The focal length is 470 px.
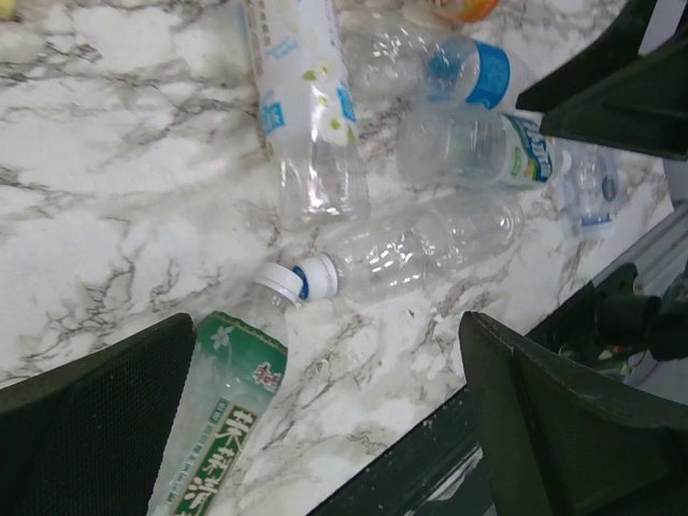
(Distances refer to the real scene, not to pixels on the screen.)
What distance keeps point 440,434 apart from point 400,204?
0.21 m

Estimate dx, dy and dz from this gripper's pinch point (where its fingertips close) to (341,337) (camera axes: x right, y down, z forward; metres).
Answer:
(0.004, 0.043, 0.226)

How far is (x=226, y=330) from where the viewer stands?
0.27 metres

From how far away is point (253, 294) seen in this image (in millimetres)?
333

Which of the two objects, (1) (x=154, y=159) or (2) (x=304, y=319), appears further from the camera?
(2) (x=304, y=319)

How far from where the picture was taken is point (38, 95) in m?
0.27

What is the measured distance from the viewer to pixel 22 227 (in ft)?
0.87

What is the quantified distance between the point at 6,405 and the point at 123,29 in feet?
0.96

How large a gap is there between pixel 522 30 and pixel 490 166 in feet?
0.76

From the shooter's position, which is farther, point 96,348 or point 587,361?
point 587,361

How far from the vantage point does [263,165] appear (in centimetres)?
34.5

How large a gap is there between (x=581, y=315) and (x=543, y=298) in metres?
0.07

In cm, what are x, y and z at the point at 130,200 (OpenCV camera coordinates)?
(-13.5, -3.6, 29.6)

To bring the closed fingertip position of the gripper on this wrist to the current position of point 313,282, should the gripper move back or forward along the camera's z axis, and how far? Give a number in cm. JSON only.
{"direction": "forward", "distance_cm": 16.4}

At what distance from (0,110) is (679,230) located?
2.677ft

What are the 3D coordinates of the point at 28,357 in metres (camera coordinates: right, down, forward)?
(-0.180, 0.057, 0.264)

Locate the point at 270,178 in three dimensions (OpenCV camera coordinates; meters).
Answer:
(-0.055, -0.059, 0.347)

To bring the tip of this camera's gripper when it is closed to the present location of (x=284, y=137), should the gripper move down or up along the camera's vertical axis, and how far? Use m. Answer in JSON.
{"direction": "up", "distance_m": 0.099}

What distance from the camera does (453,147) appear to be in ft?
1.19

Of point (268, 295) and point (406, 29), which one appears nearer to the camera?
point (268, 295)

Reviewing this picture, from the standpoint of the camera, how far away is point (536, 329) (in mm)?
506

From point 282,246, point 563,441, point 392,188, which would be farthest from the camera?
point 392,188

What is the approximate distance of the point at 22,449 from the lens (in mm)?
69

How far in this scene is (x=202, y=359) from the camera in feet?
0.87

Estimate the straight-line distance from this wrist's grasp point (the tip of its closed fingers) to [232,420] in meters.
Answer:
0.15

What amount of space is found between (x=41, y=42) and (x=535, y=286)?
481 millimetres

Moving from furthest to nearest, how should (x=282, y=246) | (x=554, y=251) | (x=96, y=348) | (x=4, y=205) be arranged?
(x=554, y=251), (x=282, y=246), (x=96, y=348), (x=4, y=205)
